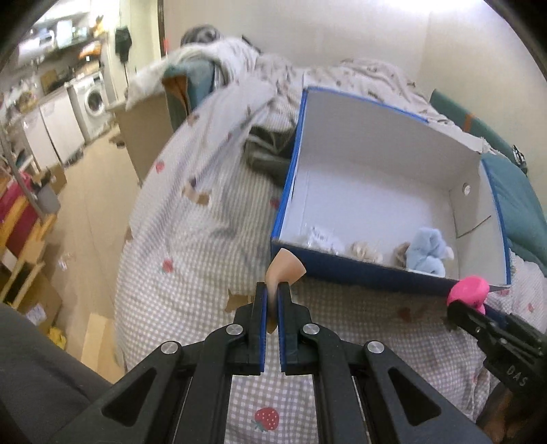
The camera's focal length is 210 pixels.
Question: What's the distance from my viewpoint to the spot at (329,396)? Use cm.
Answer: Approximately 4.5 centimetres

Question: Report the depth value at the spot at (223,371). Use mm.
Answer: Approximately 57 millimetres

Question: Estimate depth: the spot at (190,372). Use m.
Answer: Approximately 0.062 metres

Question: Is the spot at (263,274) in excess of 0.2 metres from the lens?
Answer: Yes

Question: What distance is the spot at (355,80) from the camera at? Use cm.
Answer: Approximately 86.2 centimetres

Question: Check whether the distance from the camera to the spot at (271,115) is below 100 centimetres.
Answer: Yes

